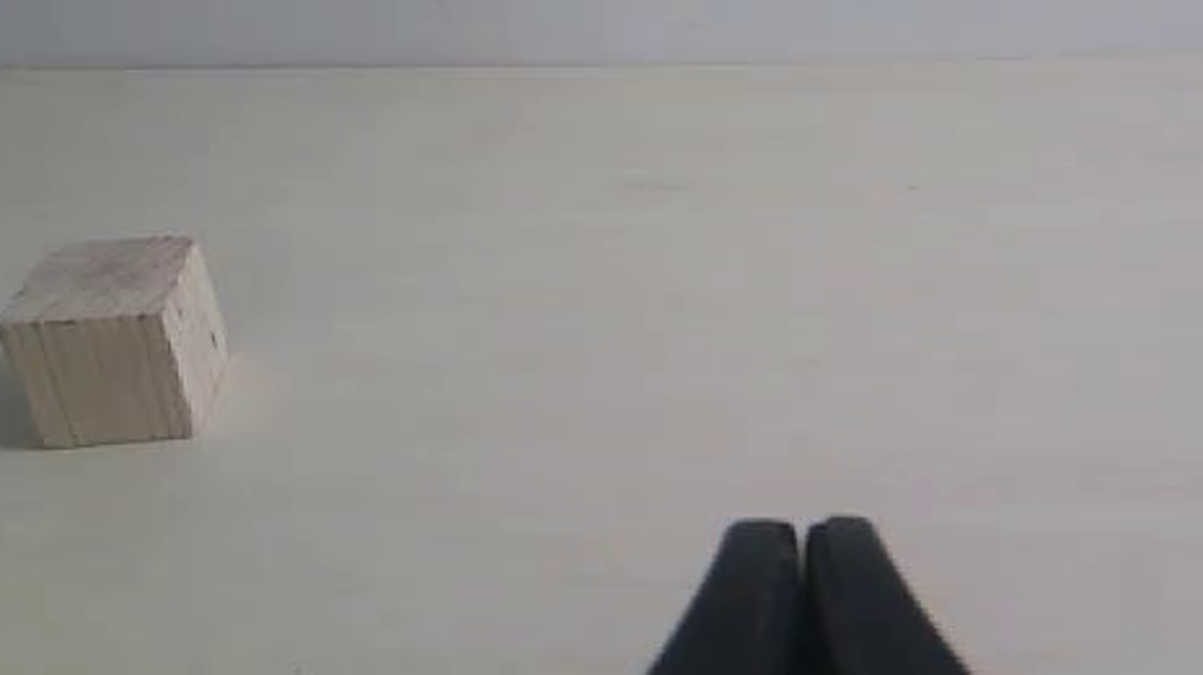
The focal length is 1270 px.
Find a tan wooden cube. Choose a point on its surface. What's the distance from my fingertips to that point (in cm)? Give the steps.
Where the fingertips would meet: at (801, 617), depth: about 12.0 cm
Tan wooden cube: at (115, 345), depth: about 40.4 cm
Forward = object depth - fingertip depth = 40.4 - 12.0 = 28.4 cm
Right of the fingertips: about -21.2 cm
Down from the fingertips: about -0.7 cm
Distance = sqrt(forward^2 + right^2 + down^2) = sqrt(28.4^2 + (-21.2)^2 + (-0.7)^2) = 35.4 cm
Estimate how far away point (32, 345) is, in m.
0.401
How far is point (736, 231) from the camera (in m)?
0.538
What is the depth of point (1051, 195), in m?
0.559
